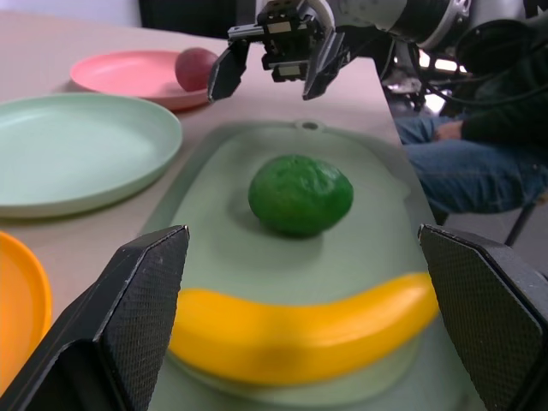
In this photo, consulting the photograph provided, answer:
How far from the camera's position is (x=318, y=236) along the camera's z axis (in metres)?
0.240

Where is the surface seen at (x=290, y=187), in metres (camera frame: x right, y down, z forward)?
(0.010, -0.012, 0.210)

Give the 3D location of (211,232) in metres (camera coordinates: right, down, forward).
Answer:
(-0.043, 0.017, 0.233)

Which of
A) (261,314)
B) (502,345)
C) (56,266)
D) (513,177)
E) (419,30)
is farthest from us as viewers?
(513,177)

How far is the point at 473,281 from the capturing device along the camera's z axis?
7.4 cm

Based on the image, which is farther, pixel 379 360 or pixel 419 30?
pixel 419 30

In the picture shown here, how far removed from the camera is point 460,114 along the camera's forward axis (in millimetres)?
936

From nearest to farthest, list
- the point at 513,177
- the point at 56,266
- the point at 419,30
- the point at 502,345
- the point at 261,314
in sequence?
the point at 502,345 → the point at 261,314 → the point at 56,266 → the point at 419,30 → the point at 513,177

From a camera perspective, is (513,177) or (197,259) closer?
(197,259)

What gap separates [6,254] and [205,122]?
0.236m

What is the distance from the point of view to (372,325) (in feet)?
0.494

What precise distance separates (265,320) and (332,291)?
2.58 inches

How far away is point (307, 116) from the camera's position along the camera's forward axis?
40.9 centimetres

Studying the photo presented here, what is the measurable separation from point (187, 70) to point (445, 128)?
767mm

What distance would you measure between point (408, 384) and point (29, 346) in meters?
0.180

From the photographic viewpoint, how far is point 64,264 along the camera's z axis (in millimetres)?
203

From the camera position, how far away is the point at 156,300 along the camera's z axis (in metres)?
0.075

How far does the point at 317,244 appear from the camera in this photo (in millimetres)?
234

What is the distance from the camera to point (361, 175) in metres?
0.311

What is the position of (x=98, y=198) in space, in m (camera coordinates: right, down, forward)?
(-0.120, -0.006, 0.229)

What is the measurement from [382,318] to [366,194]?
151 millimetres

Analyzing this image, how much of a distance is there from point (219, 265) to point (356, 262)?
0.295ft

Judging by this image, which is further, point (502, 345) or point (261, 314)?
point (261, 314)
